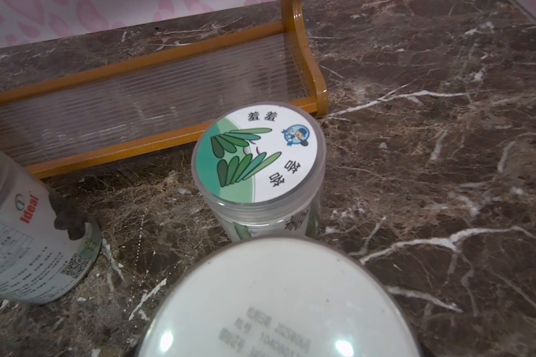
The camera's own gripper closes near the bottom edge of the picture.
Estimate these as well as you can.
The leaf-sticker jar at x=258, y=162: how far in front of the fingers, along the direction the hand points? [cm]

8.3

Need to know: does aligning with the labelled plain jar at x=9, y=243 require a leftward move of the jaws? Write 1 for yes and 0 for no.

1

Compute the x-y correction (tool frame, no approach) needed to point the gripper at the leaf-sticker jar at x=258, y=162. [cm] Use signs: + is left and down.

+0.9, -4.1

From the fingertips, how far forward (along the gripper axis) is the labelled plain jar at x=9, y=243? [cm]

7.5

